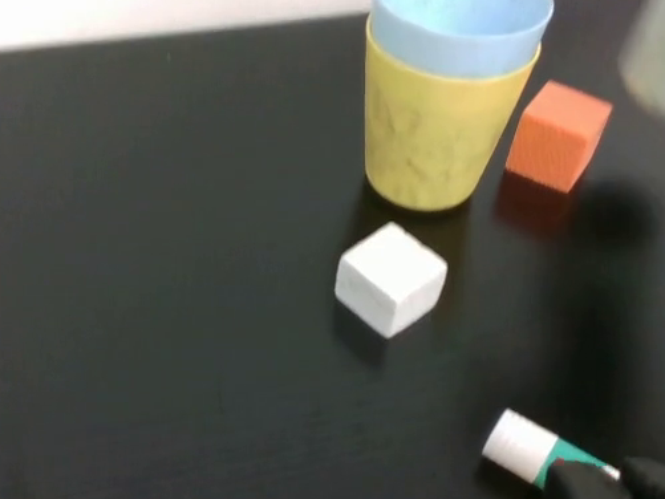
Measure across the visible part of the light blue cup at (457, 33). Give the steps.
Physical span ≈ 7.6 cm
Edge pixels: (372, 33), (542, 33)
Span in pixels = 542 - 372 = 170 px
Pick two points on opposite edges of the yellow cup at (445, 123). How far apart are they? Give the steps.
Physical span ≈ 7.0 cm
Edge pixels: (365, 112), (502, 132)
Span in pixels = √((502 - 365)² + (132 - 112)²) = 138 px
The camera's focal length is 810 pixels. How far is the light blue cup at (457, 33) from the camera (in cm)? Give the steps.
Distance from the camera = focal length · physical span / span in pixels = 810 · 7.6 / 170 = 36.2 cm
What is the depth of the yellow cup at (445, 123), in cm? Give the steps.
Distance from the camera = focal length · physical span / span in pixels = 810 · 7.0 / 138 = 41.1 cm
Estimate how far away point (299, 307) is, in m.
0.388
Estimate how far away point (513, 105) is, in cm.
39.4
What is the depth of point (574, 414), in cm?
35.4
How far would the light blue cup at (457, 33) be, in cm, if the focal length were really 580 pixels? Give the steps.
Distance from the camera = focal length · physical span / span in pixels = 580 · 7.6 / 170 = 25.9 cm
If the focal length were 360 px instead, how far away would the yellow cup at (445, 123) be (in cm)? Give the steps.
Distance from the camera = focal length · physical span / span in pixels = 360 · 7.0 / 138 = 18.3 cm
